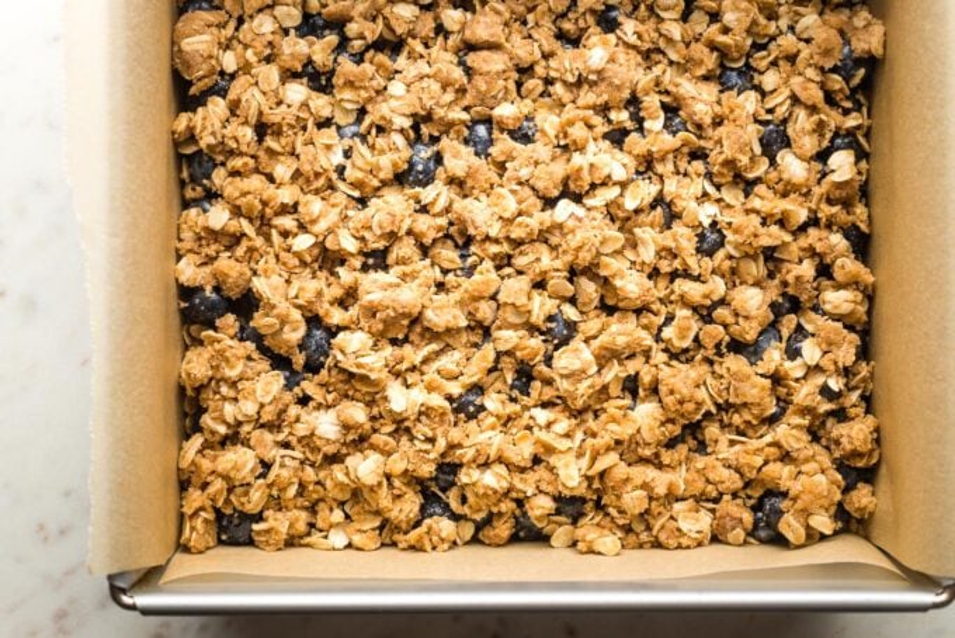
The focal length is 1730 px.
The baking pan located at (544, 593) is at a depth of 44.2 cm.
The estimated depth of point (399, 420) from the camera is 47.7 cm.
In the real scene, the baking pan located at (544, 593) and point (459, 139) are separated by 13.3 cm, point to point.
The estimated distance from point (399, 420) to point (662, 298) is 8.1 cm.
